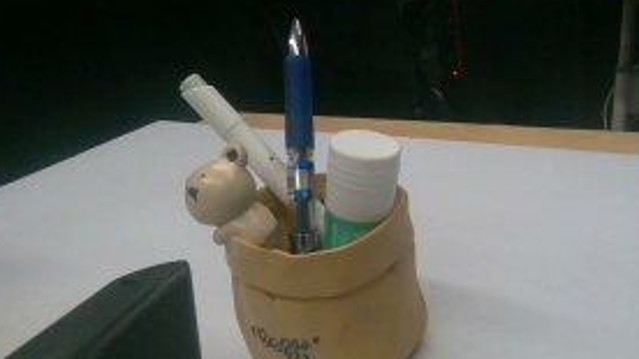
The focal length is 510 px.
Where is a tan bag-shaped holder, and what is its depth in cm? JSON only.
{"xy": [327, 304], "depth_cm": 18.4}
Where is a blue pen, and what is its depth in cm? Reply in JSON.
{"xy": [297, 68], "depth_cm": 20.9}
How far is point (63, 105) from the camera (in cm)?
95.5
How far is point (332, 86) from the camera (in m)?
1.574
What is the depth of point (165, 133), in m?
0.627
